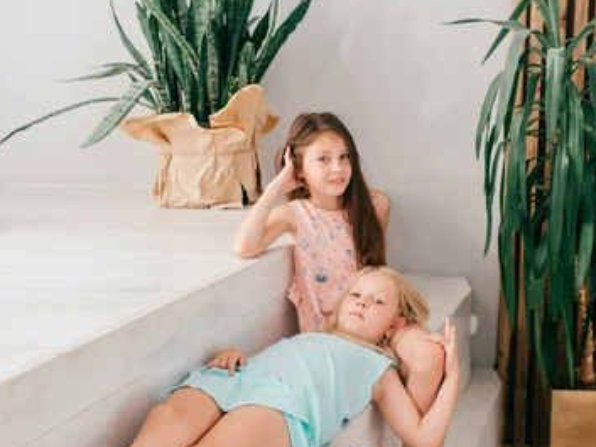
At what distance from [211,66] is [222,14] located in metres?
0.17

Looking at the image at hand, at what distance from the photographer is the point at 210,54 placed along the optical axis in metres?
3.21

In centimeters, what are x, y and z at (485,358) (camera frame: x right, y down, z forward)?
(70, 51, 361)

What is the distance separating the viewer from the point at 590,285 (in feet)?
9.98

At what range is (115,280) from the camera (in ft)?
6.90

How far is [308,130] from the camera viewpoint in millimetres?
2755

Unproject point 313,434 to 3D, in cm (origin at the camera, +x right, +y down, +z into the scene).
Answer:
(3, 41, 190)

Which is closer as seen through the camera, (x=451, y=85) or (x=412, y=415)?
(x=412, y=415)

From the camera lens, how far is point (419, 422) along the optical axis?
2222mm

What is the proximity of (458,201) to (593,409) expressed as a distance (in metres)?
0.93

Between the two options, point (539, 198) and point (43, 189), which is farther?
point (43, 189)

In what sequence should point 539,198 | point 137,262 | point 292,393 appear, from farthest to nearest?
point 539,198 → point 137,262 → point 292,393

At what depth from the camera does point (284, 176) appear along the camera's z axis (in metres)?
2.68

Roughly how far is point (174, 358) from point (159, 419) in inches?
8.6

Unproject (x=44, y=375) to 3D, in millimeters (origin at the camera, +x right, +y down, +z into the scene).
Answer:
(-380, 228, 1464)

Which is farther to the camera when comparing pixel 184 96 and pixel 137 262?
pixel 184 96

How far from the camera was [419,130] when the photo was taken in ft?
11.6

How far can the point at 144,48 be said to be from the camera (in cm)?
377

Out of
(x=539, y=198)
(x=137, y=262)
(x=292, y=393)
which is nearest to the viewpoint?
(x=292, y=393)

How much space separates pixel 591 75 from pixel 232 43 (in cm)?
118

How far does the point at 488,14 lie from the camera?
11.4ft

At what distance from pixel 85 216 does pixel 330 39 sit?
44.1 inches

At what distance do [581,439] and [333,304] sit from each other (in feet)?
3.31
